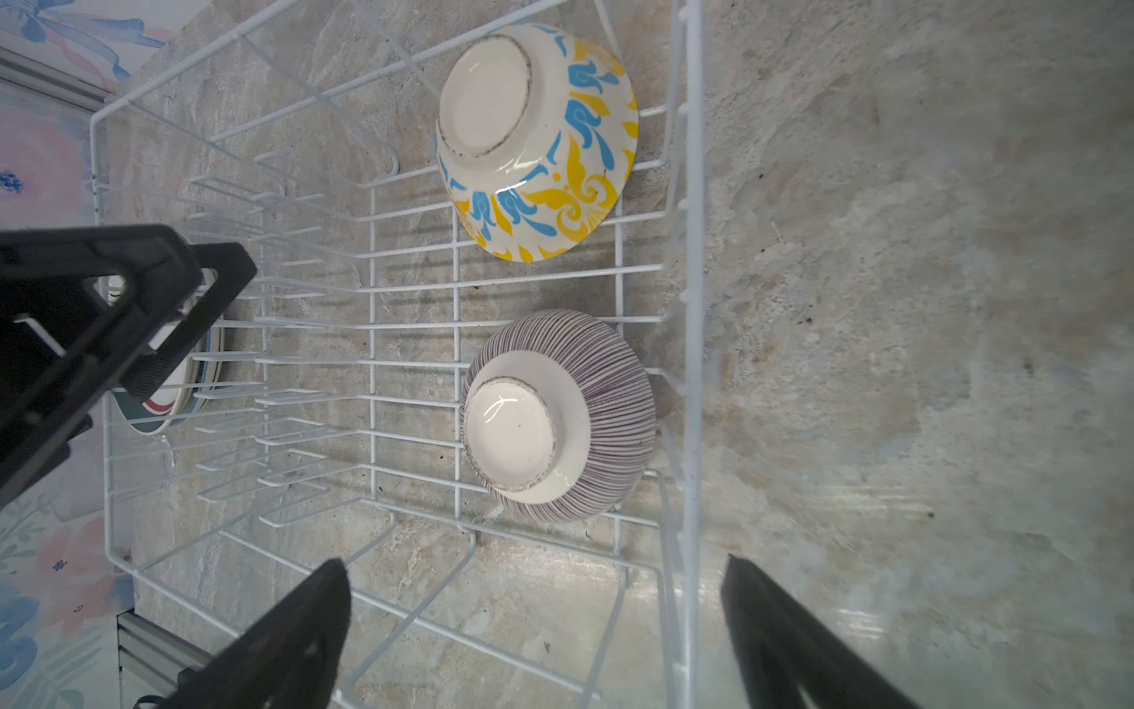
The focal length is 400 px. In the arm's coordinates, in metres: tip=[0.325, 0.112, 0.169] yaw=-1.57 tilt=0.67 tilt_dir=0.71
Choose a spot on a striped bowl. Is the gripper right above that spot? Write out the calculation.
Striped bowl: at (556, 417)
Spot straight below the gripper: (635, 470)
Error right in the picture: about -0.026 m
Error up in the picture: about 0.026 m
Picture right, in the arm's axes = (cos(yaw), sin(yaw)) = (cos(-1.57), sin(-1.57)) = (0.001, -1.000)
Picture up, in the arm's axes = (-sin(yaw), cos(yaw)) = (1.000, 0.001)
Move = error right * picture right + error up * picture up = -0.026 * (0.001, -1.000) + 0.026 * (1.000, 0.001) = (0.026, 0.026) m
Goal = tip + move = (0.325, 0.112) + (0.026, 0.026) = (0.351, 0.138) m
Length of the move = sqrt(0.026^2 + 0.026^2) = 0.037 m
Lined up (within 0.02 m)? 0.037 >= 0.02, so no
